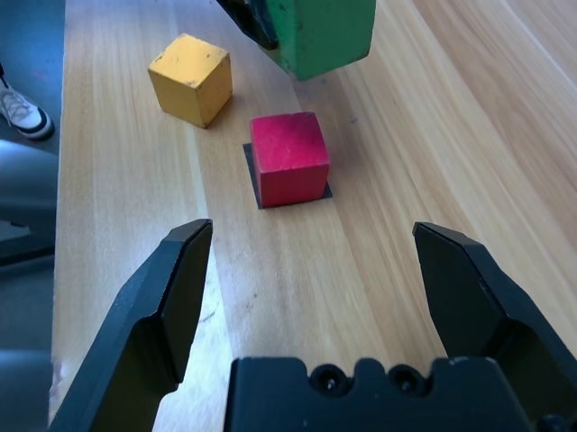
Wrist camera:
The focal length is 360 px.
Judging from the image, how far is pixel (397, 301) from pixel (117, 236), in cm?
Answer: about 16.9 centimetres
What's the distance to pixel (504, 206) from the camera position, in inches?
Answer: about 9.1 inches
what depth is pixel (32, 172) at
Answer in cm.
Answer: about 42.2 centimetres
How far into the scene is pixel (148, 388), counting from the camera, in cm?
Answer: about 7.9 centimetres
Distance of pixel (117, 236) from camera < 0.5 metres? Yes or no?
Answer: yes
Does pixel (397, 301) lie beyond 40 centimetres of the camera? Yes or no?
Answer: no
